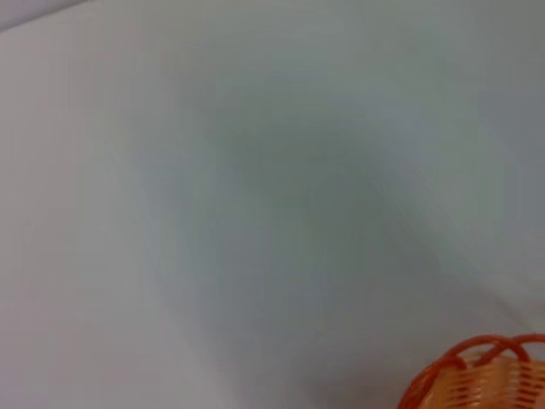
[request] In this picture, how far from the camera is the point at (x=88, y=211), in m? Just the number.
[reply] 0.294
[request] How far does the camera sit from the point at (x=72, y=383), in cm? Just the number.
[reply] 25.7
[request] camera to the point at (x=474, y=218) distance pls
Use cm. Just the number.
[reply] 28.6
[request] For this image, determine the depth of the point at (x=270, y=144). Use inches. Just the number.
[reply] 11.8
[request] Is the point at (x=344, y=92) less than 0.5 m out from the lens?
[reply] yes
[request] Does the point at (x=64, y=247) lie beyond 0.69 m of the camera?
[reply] no
